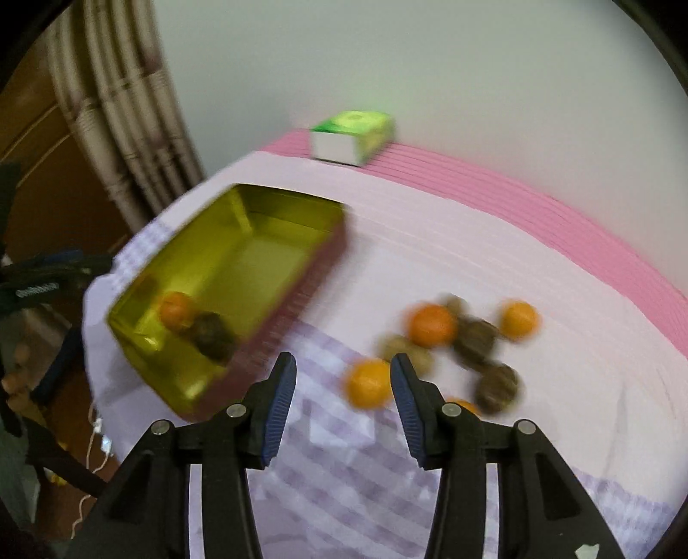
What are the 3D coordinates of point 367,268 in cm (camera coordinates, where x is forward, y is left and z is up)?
(26.5, -2.5, 2.4)

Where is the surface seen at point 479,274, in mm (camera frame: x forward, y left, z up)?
(247, -141, 18)

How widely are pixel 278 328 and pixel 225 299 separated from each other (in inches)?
3.49

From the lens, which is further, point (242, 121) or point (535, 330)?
point (242, 121)

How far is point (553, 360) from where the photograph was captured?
0.601 feet

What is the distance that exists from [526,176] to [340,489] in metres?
0.492

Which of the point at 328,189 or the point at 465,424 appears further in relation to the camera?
the point at 328,189

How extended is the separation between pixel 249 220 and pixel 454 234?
0.259 meters

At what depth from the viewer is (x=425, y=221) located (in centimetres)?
30.1

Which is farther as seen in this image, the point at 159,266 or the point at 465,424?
the point at 159,266

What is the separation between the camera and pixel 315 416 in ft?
0.599

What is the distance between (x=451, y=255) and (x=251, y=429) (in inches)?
10.09

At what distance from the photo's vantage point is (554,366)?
0.179 meters

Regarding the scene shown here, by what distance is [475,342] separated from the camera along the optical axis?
0.181m

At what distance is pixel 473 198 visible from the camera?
0.327 meters

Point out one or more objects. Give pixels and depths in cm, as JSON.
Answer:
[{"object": "orange", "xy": [368, 383], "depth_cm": 16.5}, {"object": "gold tin tray", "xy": [301, 207], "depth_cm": 28.4}, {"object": "dark brown fruit", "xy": [211, 333], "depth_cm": 20.7}]

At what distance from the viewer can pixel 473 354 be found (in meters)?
0.181

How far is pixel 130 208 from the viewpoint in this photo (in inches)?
30.73
